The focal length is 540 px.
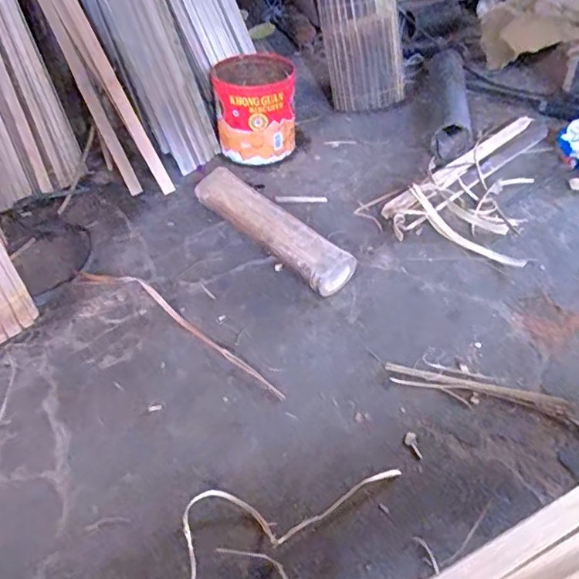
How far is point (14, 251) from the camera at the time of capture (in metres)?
0.895

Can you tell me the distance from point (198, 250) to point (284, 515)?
17.82 inches

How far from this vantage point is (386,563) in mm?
528

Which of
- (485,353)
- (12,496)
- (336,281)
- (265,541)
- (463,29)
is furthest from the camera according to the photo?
(463,29)

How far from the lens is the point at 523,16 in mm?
1174

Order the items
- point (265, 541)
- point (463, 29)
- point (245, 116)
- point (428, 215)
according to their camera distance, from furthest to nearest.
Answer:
1. point (463, 29)
2. point (245, 116)
3. point (428, 215)
4. point (265, 541)

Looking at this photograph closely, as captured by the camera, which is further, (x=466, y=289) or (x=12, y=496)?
(x=466, y=289)

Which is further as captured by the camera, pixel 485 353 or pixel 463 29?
pixel 463 29

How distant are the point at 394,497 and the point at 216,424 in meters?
0.220

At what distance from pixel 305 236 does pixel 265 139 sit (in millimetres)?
262

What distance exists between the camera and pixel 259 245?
2.759ft

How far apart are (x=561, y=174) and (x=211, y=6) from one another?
2.518ft

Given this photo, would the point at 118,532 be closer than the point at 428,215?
Yes

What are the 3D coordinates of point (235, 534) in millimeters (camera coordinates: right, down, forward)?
(-53, 242, 537)

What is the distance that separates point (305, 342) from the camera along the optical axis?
0.742m

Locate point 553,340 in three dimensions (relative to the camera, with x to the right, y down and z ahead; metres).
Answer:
(0.348, 0.068, 0.717)

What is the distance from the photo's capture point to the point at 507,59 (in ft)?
3.997

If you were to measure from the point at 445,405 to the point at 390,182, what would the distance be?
0.525 metres

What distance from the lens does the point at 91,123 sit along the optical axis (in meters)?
1.061

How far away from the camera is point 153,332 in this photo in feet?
2.452

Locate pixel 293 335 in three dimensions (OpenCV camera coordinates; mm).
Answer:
(6, 63, 749)

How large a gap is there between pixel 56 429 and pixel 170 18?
810mm

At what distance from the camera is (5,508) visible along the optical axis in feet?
1.912
